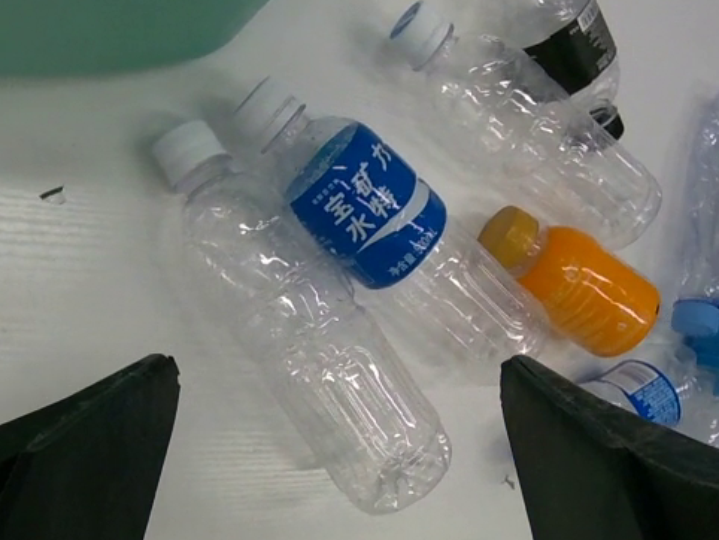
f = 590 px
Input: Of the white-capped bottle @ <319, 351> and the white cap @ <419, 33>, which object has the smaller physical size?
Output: white cap
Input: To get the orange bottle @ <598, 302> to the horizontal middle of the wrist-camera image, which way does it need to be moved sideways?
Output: left
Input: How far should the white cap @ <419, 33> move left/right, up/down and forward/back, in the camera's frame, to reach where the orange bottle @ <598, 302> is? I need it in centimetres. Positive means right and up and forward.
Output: [11.5, -14.5, 4.6]
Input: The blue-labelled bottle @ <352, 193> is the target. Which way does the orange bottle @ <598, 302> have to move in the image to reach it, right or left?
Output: left
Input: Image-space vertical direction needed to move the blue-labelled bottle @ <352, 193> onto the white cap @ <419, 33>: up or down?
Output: up
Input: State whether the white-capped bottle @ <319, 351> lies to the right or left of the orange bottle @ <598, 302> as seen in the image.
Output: left
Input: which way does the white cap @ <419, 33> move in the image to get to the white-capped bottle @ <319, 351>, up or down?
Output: down
